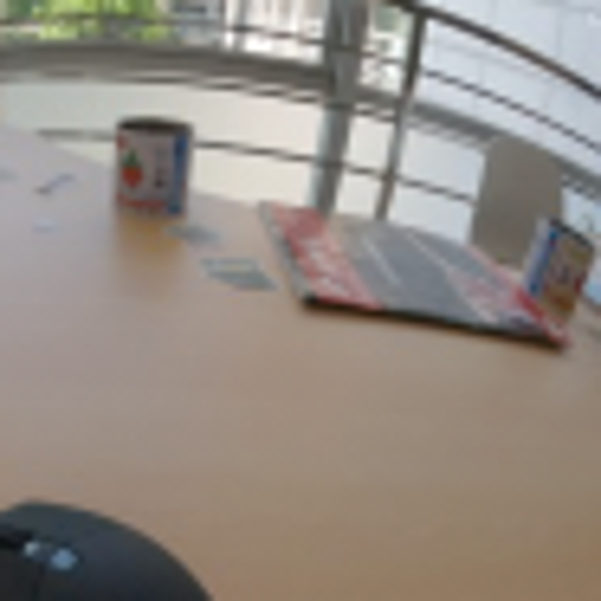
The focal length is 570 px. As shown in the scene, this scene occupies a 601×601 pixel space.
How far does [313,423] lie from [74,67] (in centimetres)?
171.7

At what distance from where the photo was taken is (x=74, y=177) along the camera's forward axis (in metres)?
0.58

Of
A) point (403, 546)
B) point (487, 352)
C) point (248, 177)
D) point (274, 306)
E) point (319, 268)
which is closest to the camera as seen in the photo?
point (403, 546)

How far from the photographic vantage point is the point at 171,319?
1.205 feet

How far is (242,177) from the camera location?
6.302 feet

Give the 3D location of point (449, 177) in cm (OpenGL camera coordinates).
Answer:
(55.1, 46.2, -196.6)

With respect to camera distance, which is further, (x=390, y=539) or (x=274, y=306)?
(x=274, y=306)

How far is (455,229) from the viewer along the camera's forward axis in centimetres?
206.7

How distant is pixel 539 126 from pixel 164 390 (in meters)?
2.06

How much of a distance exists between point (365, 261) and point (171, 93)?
145.1cm

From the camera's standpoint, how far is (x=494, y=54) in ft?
5.75

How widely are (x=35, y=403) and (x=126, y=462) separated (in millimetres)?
64

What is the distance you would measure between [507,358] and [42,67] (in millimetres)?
1710

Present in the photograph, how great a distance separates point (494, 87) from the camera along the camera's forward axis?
181.5cm

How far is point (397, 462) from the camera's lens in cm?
30.0

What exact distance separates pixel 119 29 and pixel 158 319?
1612 mm

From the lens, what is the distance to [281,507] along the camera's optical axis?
0.824 ft

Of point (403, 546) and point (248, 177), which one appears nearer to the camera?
point (403, 546)

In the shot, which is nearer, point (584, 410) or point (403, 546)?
point (403, 546)

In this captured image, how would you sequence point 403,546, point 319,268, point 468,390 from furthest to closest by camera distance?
point 319,268
point 468,390
point 403,546

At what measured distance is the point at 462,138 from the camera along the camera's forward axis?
75.12 inches

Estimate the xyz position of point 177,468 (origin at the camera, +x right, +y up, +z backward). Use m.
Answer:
(-0.057, -0.079, -0.256)

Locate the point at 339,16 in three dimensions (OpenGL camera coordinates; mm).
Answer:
(196, 951, -1693)
